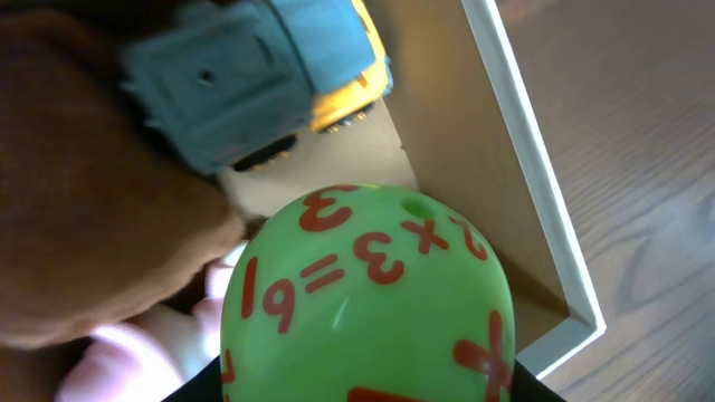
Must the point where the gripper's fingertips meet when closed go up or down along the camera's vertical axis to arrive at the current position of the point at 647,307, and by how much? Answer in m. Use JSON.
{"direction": "down", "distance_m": 0.048}

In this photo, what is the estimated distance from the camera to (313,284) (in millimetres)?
63

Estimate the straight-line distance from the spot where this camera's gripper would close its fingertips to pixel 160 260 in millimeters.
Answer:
71

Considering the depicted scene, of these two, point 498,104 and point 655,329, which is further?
point 655,329

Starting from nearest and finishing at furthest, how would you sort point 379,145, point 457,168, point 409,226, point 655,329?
point 409,226 < point 457,168 < point 379,145 < point 655,329

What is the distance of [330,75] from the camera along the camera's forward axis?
12.9cm

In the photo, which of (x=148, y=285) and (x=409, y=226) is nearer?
(x=409, y=226)

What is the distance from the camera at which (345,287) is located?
0.06 metres

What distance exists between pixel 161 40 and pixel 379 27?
3.79 inches

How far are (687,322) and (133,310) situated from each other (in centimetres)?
38.1

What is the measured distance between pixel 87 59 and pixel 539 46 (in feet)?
0.80

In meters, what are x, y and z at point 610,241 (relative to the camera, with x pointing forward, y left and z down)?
(0.261, -0.182, 0.029)

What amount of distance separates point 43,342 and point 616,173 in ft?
1.06

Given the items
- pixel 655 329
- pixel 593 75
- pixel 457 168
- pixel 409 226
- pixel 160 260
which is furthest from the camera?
pixel 655 329

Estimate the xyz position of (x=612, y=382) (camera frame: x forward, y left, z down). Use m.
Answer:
(0.268, -0.189, 0.136)

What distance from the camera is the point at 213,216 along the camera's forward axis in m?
0.13

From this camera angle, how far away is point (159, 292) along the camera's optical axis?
0.12 m

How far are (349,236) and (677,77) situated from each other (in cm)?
33.1

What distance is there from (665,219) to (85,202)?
35.6cm

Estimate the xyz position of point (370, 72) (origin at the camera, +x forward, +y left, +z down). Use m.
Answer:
(0.139, -0.004, -0.049)

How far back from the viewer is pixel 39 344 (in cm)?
10.8

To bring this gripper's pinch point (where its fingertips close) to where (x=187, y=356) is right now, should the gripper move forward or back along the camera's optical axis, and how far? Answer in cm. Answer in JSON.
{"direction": "forward", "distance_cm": 3.3}

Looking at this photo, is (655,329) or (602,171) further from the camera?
(655,329)

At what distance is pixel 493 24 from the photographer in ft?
0.35

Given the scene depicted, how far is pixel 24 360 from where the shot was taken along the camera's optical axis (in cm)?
11.6

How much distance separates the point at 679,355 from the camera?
0.940 feet

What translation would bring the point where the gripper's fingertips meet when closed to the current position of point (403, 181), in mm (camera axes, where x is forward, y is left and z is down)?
(113, -26, -45)
